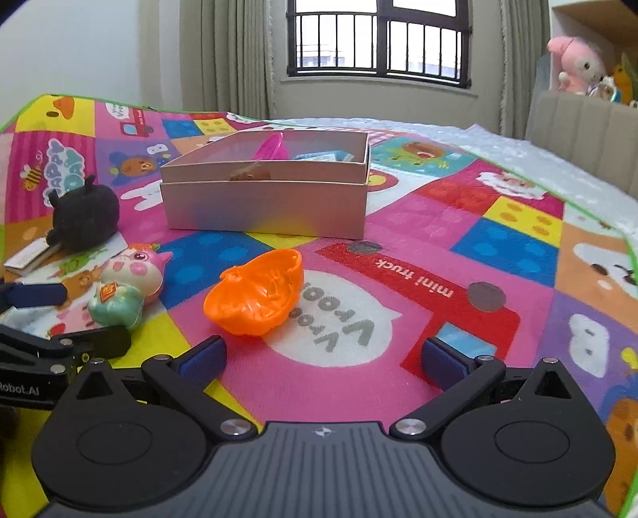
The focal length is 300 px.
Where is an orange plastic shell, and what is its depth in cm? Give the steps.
Pixel: (255, 299)
Opposite edges: (209, 318), (304, 277)
Apparent size = sqrt((304 - 209)^2 + (318 - 277)^2) = 103 px
Physical size: about 5.3 cm
Depth = focal length * physical size / apparent size = 300 * 5.3 / 103 = 15.4 cm
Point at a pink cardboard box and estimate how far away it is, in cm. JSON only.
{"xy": [262, 210], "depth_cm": 24.3}
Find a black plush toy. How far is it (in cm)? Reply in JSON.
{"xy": [85, 217], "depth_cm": 22.4}
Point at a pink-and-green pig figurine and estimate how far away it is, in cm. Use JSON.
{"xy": [123, 287], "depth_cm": 14.7}
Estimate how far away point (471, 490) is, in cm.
3.7
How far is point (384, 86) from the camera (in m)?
1.695
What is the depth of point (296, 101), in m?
1.788
